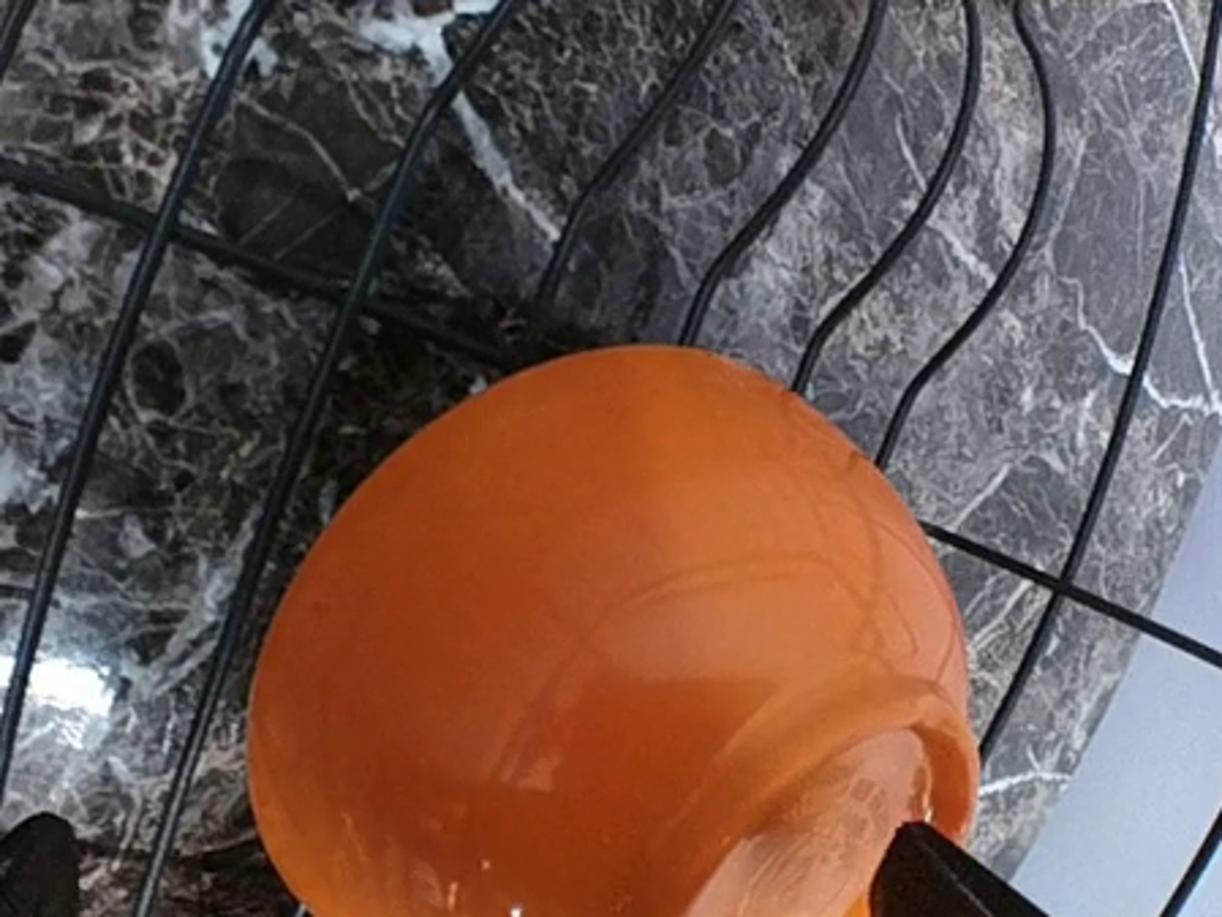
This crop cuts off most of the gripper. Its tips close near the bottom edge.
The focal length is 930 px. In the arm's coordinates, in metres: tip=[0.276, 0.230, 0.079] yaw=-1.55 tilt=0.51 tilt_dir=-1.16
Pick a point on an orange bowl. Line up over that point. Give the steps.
Orange bowl: at (624, 687)
Where the gripper would land: (456, 859)
Offset right in the image ≈ 0.018 m
Offset up in the image ≈ 0.021 m
Image right, in the arm's axes = (cos(yaw), sin(yaw)) = (cos(-1.55), sin(-1.55)) = (0.021, -1.000)
Image up, in the arm's axes = (-sin(yaw), cos(yaw)) = (1.000, 0.021)
Move = offset right × image right + offset up × image up = 0.018 × (0.021, -1.000) + 0.021 × (1.000, 0.021) = (0.021, -0.018) m
Goal = tip + move = (0.276, 0.230) + (0.021, -0.018) = (0.297, 0.212) m
Length of the move = √(0.021² + (-0.018)²) = 0.028 m
Lined up before moving (within 0.02 m)? 0.028 ≥ 0.02, so no
